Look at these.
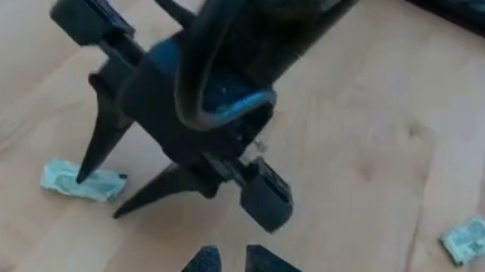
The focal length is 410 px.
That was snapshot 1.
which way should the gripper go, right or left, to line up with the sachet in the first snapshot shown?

Left.

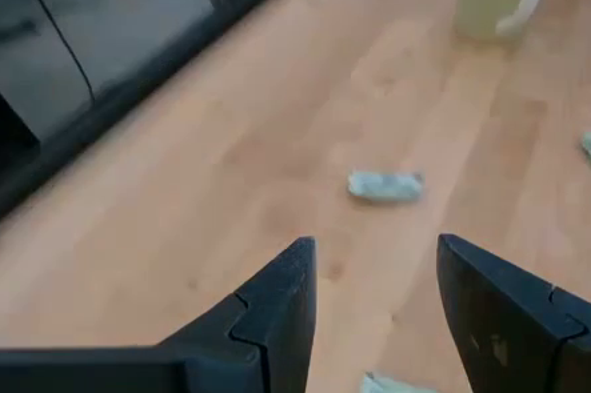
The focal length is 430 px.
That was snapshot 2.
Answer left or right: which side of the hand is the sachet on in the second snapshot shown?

Right.

